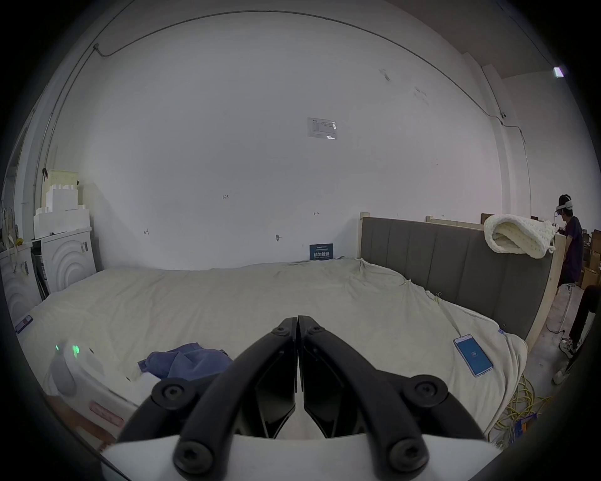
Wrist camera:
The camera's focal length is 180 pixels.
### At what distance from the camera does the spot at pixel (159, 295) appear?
Around 24.4 inches.

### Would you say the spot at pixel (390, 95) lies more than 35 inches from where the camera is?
Yes.

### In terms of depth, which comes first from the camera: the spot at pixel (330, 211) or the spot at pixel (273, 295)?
The spot at pixel (273, 295).

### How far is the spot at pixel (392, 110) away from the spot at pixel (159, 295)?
Around 84.7 inches.

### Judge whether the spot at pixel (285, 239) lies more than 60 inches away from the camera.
No.

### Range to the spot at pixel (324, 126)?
Around 44.1 inches.

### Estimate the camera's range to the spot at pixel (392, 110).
Around 47.1 inches.

